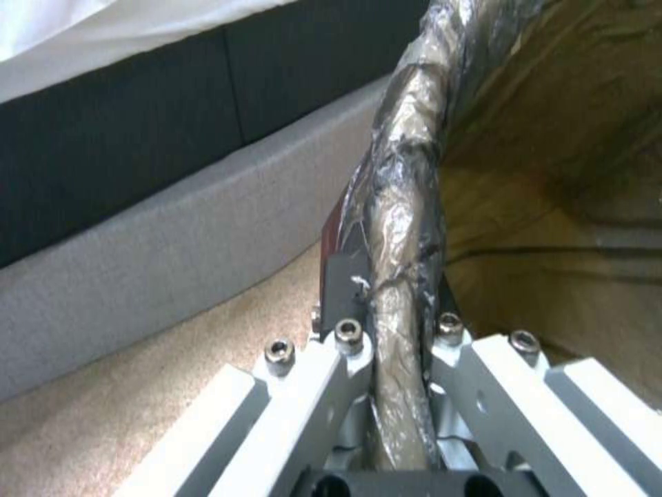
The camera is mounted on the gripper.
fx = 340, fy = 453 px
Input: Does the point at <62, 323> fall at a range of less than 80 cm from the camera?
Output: Yes
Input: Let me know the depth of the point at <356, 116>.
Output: Roughly 61.1 cm.
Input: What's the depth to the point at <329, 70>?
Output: That's 55.5 cm.
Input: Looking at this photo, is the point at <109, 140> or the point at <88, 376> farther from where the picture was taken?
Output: The point at <88, 376> is farther.
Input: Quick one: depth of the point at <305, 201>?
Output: Depth: 59.6 cm.
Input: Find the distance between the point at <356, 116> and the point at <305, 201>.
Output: 15.0 cm
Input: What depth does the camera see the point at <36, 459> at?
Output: Around 43.1 cm.
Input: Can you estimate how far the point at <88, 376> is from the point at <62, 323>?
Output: Roughly 8.3 cm.
